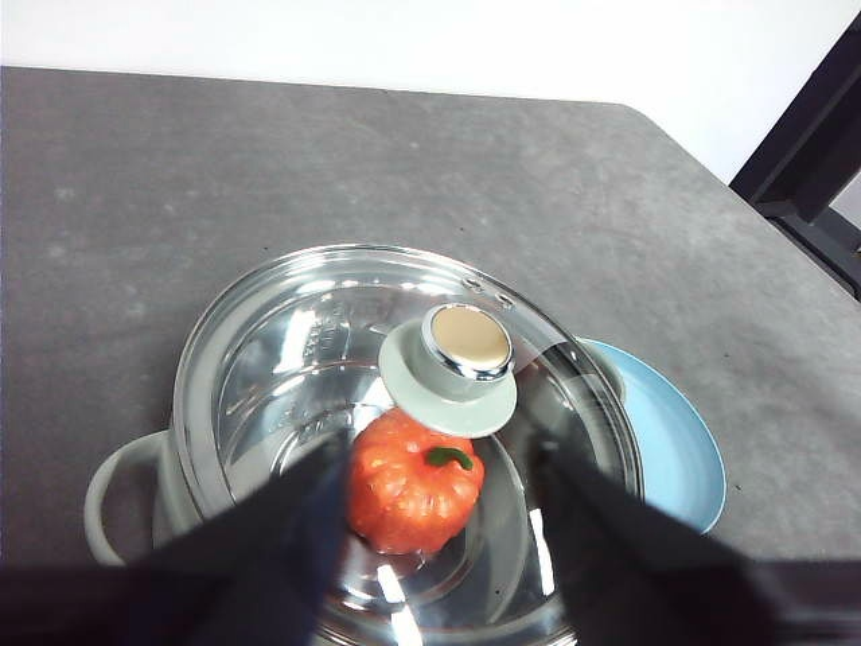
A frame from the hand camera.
Q: What's the straight-line gap from fingertip to the orange-red pumpkin at (409, 481) in centimeters? No need to be exact.
A: 19 cm
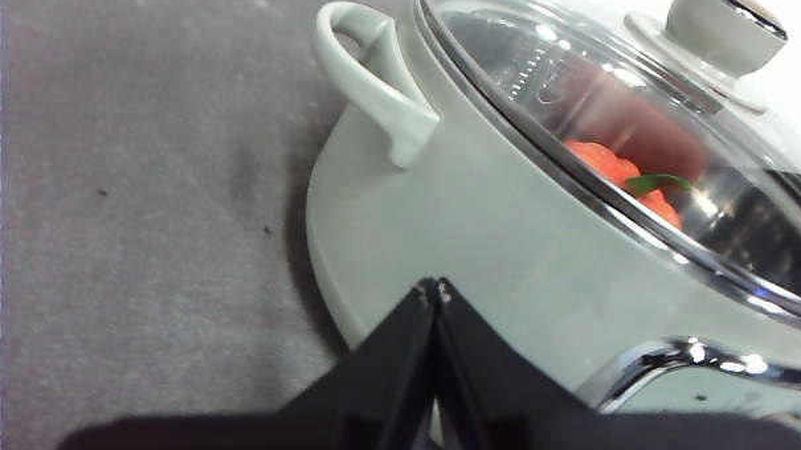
Q: What's the straight-line gap from fingertip to the steamer at (450, 230) in centimeters? No need to be exact.
A: 7 cm
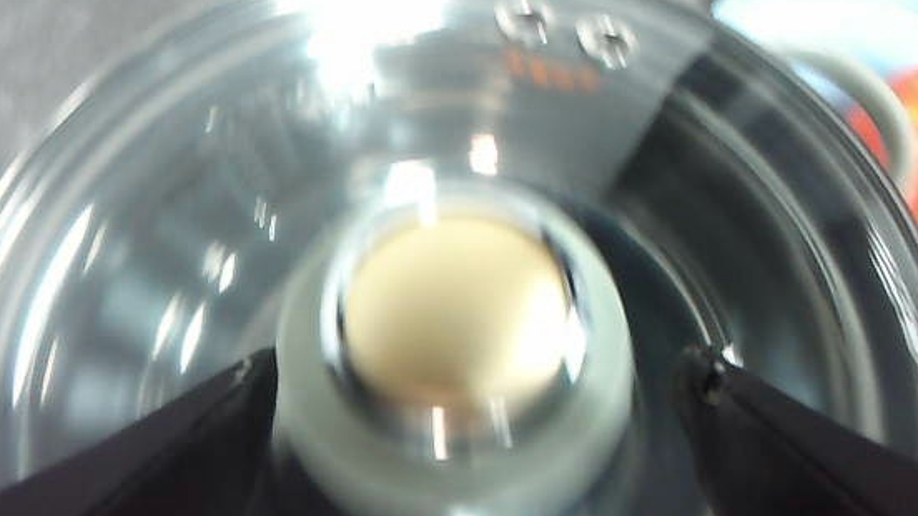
Q: What's the straight-line gap from fingertip to the green knob at (459, 333) in centimeters? No need to be exact.
A: 1 cm
